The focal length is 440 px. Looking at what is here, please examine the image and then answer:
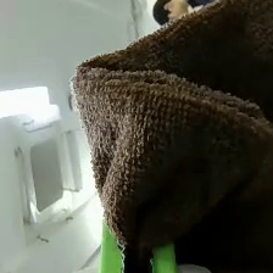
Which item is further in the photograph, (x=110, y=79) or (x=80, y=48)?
(x=80, y=48)

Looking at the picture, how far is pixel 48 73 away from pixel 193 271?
3535 millimetres

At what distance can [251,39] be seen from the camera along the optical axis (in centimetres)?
12.9

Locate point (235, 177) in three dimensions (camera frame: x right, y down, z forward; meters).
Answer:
(0.027, 0.011, 0.118)

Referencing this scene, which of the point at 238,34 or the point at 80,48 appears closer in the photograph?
the point at 238,34

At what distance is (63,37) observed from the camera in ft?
12.713

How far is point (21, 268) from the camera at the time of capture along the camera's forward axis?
2912 millimetres

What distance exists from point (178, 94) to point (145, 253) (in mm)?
44

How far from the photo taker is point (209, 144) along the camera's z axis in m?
0.114

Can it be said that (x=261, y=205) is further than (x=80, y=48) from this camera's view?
No

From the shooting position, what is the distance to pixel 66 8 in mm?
4005

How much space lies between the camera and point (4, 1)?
2955 millimetres

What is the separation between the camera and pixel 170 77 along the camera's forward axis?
0.121 m

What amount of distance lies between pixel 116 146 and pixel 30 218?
3115 mm

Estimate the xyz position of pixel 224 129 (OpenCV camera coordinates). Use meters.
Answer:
(0.023, -0.002, 0.113)

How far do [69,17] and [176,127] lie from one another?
4165mm

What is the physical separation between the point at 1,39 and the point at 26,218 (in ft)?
4.173

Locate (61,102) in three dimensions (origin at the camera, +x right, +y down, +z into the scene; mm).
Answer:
(-631, -283, 3721)

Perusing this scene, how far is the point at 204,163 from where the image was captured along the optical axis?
0.116 m

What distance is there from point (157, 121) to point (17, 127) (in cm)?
302.9

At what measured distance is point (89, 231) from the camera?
3.955 metres
